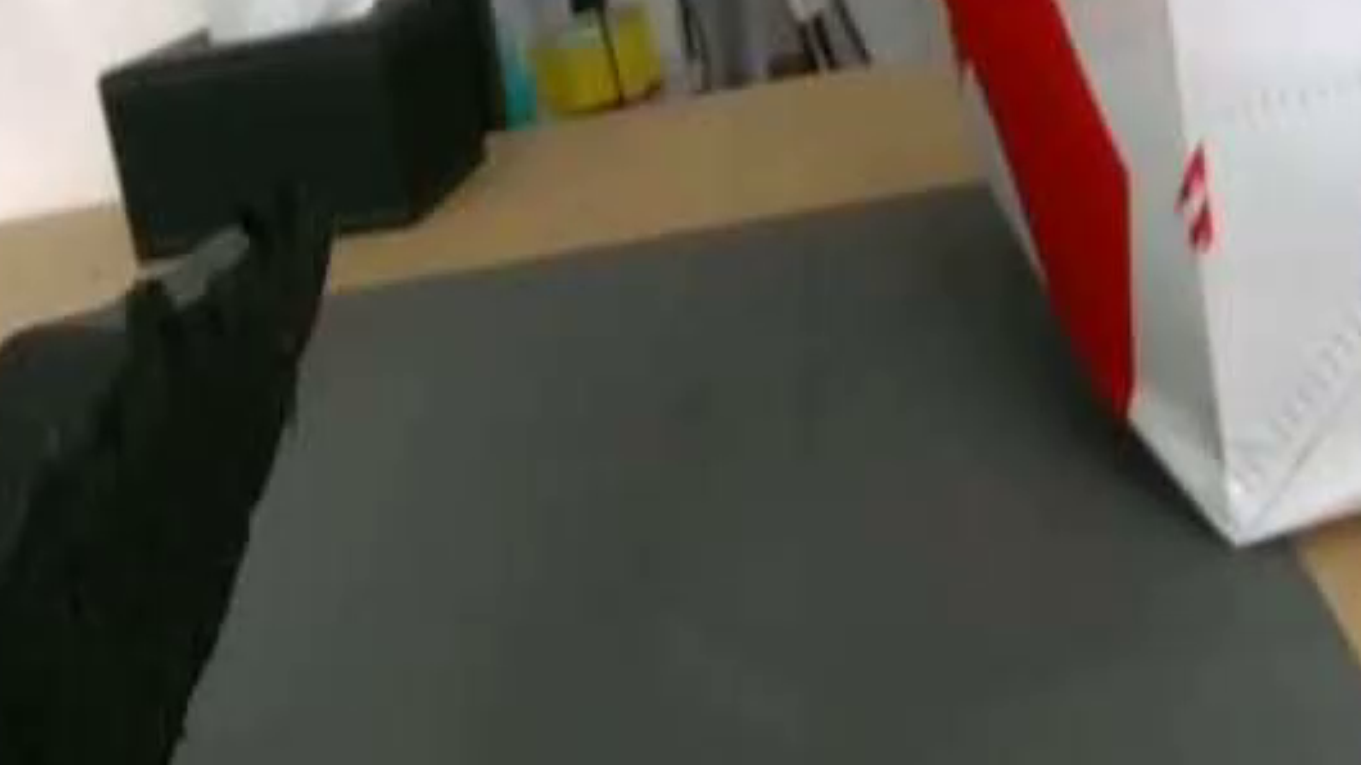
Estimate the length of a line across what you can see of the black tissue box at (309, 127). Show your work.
True span: about 23.6 cm
Opposite edges: (116, 164), (482, 95)
Span in pixels = sqrt((482 - 116)^2 + (164 - 95)^2) = 372 px
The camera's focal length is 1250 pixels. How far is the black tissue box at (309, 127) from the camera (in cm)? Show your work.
Distance = focal length * true span / span in pixels = 1250 * 23.6 / 372 = 79.3 cm
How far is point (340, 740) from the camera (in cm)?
37.1
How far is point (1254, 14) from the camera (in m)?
0.336
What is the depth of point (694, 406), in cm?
50.4
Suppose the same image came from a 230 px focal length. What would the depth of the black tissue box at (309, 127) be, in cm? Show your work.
Distance = focal length * true span / span in pixels = 230 * 23.6 / 372 = 14.6 cm
